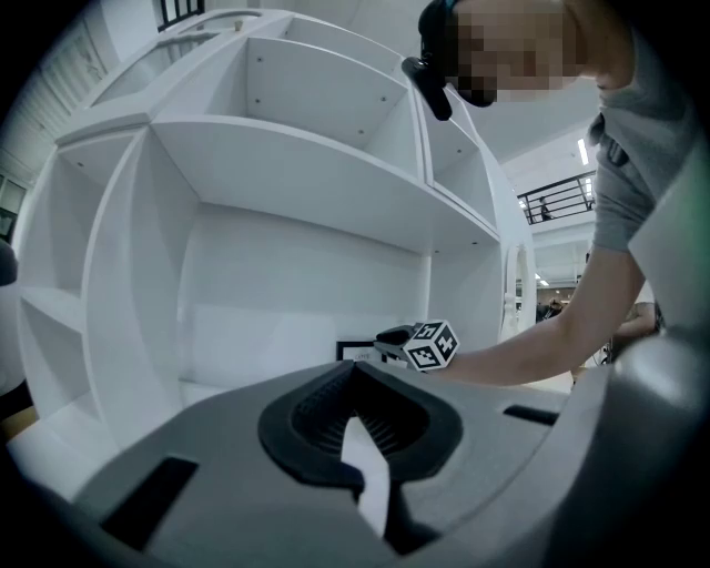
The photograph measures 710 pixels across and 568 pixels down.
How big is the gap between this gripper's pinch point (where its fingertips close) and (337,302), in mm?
330

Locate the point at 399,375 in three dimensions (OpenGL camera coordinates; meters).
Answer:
(0.025, -0.052, -0.085)

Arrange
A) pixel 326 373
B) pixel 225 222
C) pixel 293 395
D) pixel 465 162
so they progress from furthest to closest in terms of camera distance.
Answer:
pixel 465 162 → pixel 225 222 → pixel 326 373 → pixel 293 395

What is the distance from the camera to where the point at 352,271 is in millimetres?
451

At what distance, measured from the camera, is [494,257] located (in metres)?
0.36

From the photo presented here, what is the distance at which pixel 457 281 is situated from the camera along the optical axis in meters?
0.46

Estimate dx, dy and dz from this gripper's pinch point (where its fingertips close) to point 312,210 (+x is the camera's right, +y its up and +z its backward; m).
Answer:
(-0.096, 0.201, -0.212)

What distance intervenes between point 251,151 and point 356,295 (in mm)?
385

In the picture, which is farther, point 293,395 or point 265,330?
point 265,330

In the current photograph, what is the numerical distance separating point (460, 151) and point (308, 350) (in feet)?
2.42

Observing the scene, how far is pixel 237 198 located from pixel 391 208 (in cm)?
29.5

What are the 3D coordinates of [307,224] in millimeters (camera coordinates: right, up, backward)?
(-117, 142, -393)

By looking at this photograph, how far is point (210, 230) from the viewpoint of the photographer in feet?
1.00

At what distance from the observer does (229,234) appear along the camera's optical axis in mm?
325

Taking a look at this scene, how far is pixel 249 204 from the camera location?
0.968 feet

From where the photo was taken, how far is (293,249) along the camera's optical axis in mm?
388

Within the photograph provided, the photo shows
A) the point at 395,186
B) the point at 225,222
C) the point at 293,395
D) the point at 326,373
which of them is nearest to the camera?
the point at 293,395

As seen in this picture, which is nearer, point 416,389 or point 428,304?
point 416,389

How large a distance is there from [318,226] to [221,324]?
33.3 cm

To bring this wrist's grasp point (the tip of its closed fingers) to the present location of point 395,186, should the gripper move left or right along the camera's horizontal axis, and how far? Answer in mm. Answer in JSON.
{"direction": "right", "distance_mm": 51}

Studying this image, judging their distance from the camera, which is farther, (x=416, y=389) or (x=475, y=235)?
(x=475, y=235)

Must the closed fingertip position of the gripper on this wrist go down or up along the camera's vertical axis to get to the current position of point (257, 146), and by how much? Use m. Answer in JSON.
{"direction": "up", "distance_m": 0.218}

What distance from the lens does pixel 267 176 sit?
214 mm

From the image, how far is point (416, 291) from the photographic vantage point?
54.6 cm

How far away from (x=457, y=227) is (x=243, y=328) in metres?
0.53

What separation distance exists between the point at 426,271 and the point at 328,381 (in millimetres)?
555

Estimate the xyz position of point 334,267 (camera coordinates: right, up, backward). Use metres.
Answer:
(-0.054, 0.037, -0.431)
